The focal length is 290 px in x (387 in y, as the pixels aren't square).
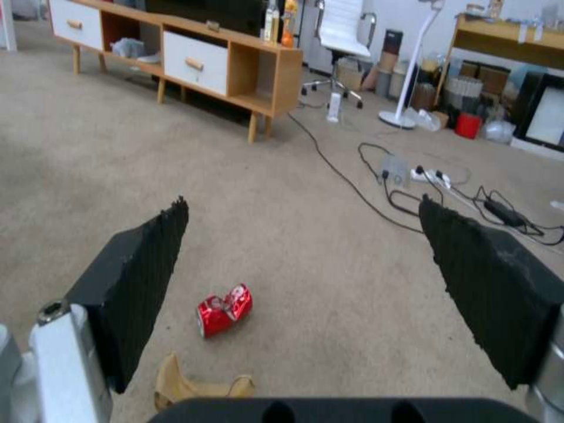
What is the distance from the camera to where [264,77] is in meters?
1.67

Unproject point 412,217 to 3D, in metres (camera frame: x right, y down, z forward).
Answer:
(0.553, 0.019, 1.210)

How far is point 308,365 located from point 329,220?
20.86 inches

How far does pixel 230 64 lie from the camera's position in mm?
1471

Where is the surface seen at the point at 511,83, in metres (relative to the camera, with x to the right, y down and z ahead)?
(2.535, -1.062, 3.140)

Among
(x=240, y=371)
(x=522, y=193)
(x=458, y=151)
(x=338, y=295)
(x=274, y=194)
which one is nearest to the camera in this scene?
(x=240, y=371)

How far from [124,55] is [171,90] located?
35.5 centimetres

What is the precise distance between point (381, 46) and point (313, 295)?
372.4 cm

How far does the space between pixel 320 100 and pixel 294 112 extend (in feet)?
1.85

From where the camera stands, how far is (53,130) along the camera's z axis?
1.24 meters

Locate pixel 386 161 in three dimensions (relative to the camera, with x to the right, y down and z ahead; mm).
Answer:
(561, -202, 1541)

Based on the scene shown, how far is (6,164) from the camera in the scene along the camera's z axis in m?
0.99

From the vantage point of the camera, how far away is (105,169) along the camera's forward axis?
1076mm

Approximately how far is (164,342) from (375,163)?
1.37 m

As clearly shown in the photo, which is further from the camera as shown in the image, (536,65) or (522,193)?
(536,65)

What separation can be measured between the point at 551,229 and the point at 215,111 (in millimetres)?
1882

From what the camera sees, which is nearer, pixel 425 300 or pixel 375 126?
pixel 425 300

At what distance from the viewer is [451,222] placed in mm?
102

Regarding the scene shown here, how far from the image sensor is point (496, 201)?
1.45m

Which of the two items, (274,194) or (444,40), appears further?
(444,40)

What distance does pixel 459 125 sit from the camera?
8.542 feet

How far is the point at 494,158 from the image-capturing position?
7.173 ft

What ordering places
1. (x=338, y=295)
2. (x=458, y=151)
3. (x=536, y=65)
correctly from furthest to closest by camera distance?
(x=536, y=65)
(x=458, y=151)
(x=338, y=295)
